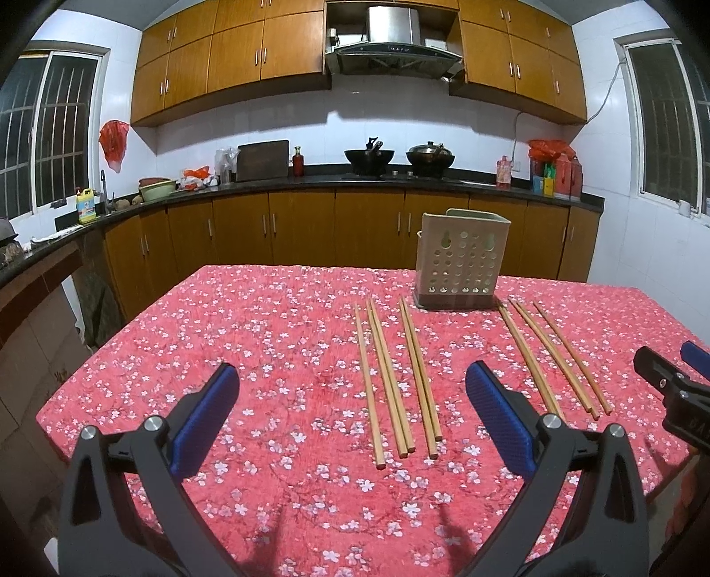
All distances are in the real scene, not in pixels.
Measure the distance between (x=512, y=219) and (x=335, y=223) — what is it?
1.082 m

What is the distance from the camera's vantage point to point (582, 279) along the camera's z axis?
1.570 meters

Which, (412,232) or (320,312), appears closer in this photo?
(320,312)

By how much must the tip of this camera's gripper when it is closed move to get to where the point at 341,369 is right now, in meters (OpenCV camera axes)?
(-0.013, 0.051, 0.154)

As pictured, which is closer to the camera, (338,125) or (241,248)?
(241,248)

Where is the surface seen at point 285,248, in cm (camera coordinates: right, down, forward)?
(-40.1, -24.1, 156.1)

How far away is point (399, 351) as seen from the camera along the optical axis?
31.4 cm

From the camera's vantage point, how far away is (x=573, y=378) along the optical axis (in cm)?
23.5

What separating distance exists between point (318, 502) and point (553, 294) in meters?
0.548

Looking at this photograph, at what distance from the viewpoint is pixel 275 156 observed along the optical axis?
1802mm

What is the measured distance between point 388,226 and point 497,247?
1170 mm

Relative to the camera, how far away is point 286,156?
181.0 cm

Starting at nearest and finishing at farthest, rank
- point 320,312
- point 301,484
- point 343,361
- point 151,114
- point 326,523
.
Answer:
point 326,523
point 301,484
point 343,361
point 320,312
point 151,114

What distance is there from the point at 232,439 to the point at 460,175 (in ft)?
7.049

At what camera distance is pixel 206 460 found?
0.166 m

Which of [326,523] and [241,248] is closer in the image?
[326,523]

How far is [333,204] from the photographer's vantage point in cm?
144.6

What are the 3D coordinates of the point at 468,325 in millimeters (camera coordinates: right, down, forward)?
(164, 50, 362)

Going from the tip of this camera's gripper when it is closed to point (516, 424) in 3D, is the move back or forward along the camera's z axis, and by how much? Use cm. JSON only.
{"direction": "back", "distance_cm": 6.5}

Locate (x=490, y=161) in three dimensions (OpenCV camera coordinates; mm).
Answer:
(1077, -1011, 1784)

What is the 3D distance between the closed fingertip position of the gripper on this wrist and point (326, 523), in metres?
0.123

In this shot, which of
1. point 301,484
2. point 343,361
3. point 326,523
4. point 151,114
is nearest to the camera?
point 326,523

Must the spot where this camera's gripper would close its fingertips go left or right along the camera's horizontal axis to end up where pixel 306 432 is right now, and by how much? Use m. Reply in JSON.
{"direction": "left", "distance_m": 0.040}

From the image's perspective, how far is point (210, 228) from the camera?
1511mm

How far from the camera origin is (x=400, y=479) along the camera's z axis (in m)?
0.166

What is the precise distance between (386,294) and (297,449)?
30.3cm

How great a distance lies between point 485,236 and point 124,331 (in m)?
0.571
